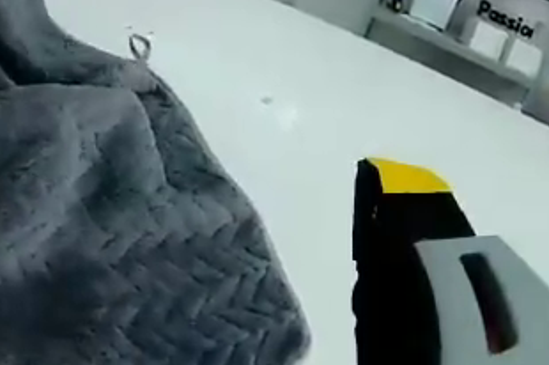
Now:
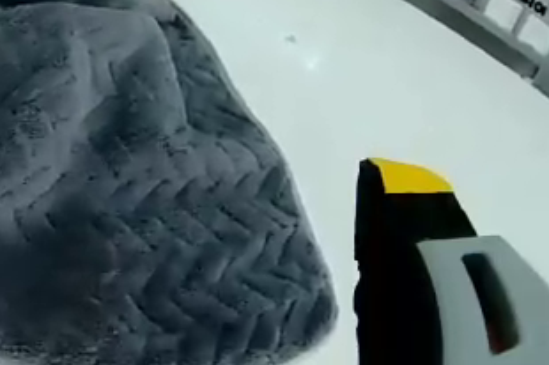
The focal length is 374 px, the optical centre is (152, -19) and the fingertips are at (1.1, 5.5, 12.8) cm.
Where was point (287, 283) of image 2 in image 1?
[260, 317]
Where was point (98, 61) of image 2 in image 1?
[85, 133]
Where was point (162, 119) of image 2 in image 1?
[143, 181]
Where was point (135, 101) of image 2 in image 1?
[118, 166]
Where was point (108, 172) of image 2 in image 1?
[98, 227]
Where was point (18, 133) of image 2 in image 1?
[17, 195]
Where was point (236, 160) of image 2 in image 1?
[211, 214]
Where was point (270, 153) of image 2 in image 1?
[243, 207]
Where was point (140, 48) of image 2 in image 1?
[122, 120]
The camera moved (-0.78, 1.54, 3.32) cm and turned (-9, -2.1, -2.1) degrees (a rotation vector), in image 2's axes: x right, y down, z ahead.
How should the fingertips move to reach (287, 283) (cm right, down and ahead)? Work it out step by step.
In image 1: (260, 317)
Lens distortion: too large to triangulate
Estimated depth ≈ 13.4 cm
Right of the camera ≈ 6.9 cm
Down from the camera ≈ 15.4 cm
Offset = (right, down, depth) - fingertips = (6.9, 15.4, 13.4) - (1.1, 5.5, 12.8) = (5.8, 9.9, 0.6) cm
Between the fingers? no
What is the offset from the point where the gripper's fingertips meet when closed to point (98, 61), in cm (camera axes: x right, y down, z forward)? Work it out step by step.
In image 1: (85, 133)
Lens distortion: too large to triangulate
Estimated depth ≈ 20.9 cm
Right of the camera ≈ -3.1 cm
Down from the camera ≈ 4.6 cm
Offset = (right, down, depth) - fingertips = (-3.1, 4.6, 20.9) - (1.1, 5.5, 12.8) = (-4.2, -0.9, 8.1) cm
Between the fingers? no
